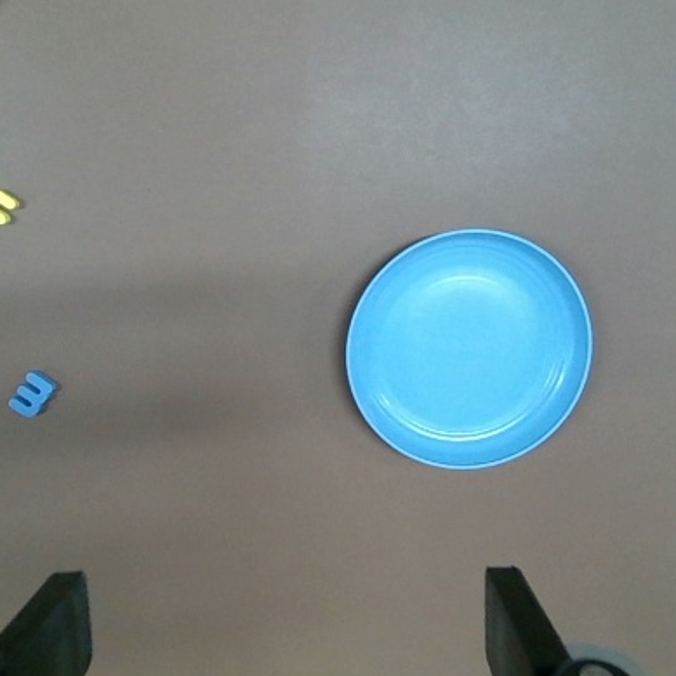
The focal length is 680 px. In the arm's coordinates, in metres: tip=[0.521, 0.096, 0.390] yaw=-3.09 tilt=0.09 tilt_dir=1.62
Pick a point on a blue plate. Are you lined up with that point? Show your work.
Blue plate: at (470, 350)
Spot straight below the gripper: (315, 307)
Error right in the image ≈ 0.127 m
Error up in the image ≈ -0.037 m
Image right, in the arm's axes = (cos(yaw), sin(yaw)) = (cos(-3.09), sin(-3.09)) = (-0.999, -0.052)
Image up, in the arm's axes = (-sin(yaw), cos(yaw)) = (0.052, -0.999)
Move = error right * image right + error up * image up = 0.127 * (-0.999, -0.052) + (-0.037) * (0.052, -0.999) = (-0.129, 0.030) m
New position = tip + move = (0.521, 0.096) + (-0.129, 0.030) = (0.392, 0.126) m
Length of the move = sqrt((-0.129)^2 + 0.030^2) = 0.132 m
Lined up (within 0.02 m)? 0.132 >= 0.02, so no
